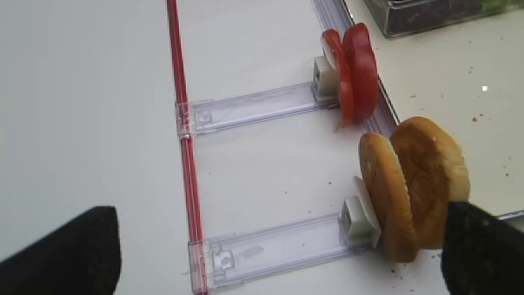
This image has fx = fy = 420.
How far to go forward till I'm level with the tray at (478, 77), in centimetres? 29.4 cm.
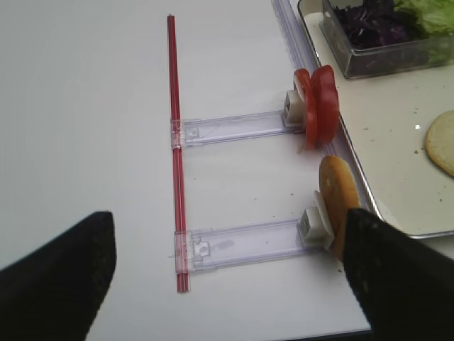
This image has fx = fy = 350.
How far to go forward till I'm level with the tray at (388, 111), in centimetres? 29.2 cm.
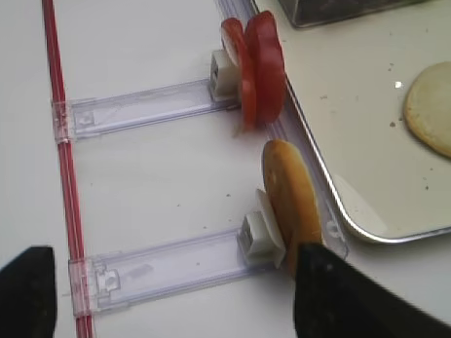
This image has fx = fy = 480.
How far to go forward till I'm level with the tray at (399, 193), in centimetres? 21.4 cm.
